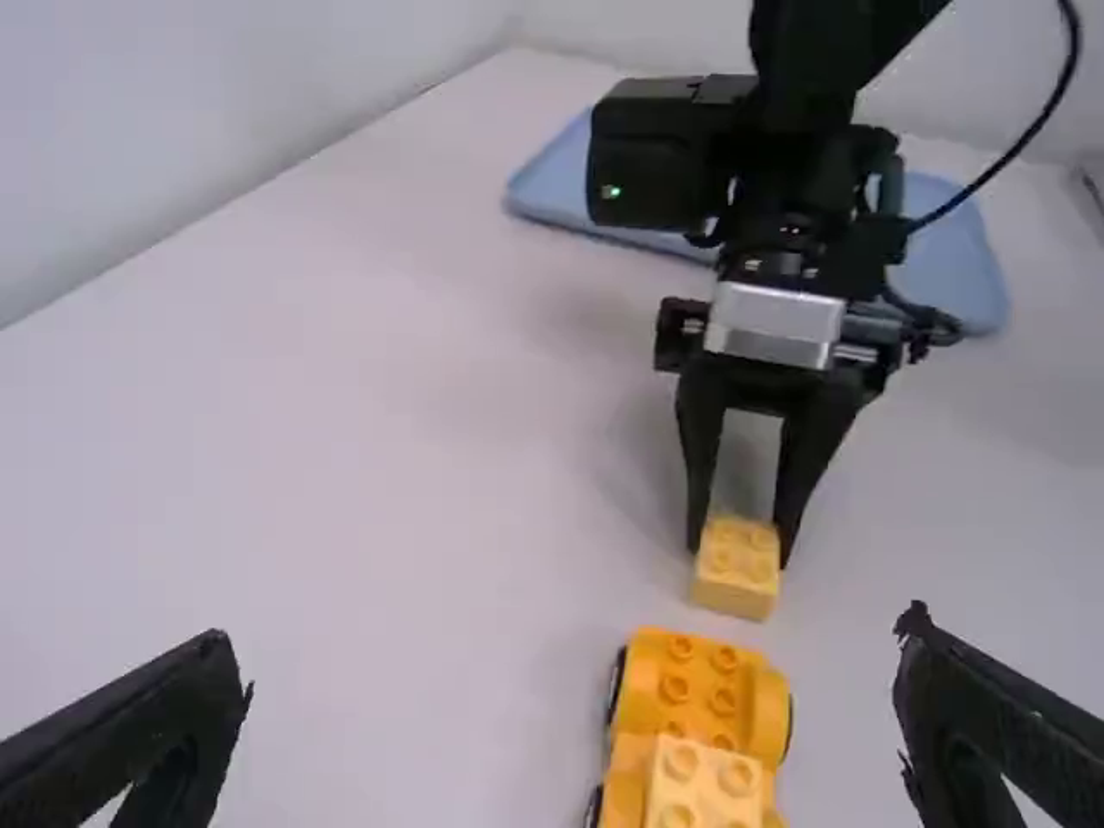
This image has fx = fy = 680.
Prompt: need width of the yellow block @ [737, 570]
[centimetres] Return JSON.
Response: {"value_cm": 3.4}

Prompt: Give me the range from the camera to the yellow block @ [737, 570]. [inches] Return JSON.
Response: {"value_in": 11.0}

